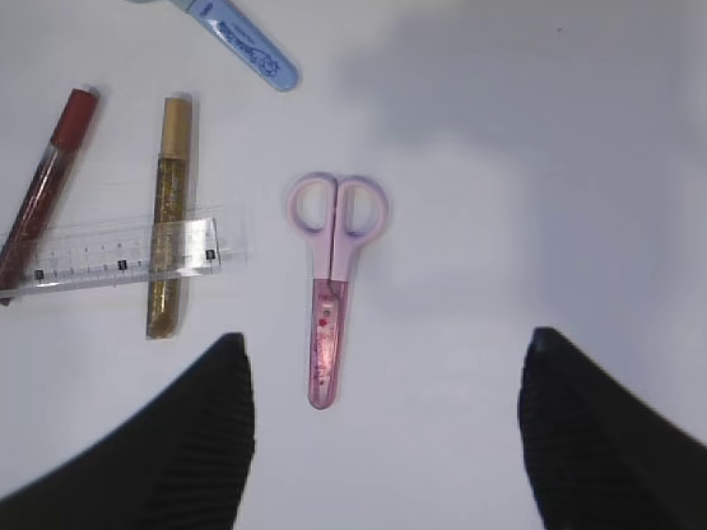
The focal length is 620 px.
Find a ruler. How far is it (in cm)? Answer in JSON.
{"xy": [101, 254], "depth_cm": 34.6}
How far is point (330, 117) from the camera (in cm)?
32.9
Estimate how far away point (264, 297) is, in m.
0.339
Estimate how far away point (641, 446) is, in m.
0.078
